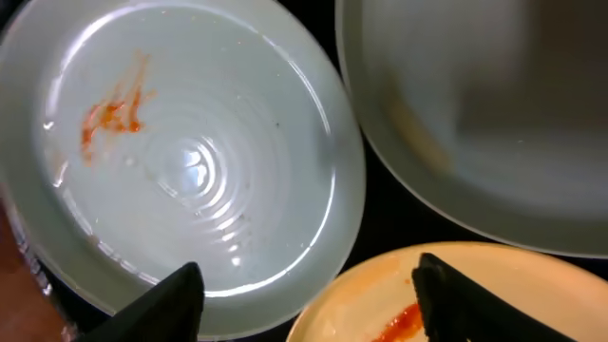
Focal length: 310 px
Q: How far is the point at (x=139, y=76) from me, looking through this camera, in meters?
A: Roughly 0.154 meters.
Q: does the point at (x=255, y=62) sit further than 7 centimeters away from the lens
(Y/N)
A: Y
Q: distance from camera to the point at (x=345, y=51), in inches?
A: Looks like 5.0 inches.
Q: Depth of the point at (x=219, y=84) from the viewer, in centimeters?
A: Looks like 14.9 centimeters.
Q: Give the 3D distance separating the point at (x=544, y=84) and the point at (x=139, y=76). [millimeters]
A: It comes to 187 millimeters.
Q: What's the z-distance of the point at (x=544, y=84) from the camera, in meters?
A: 0.129 meters, roughly.
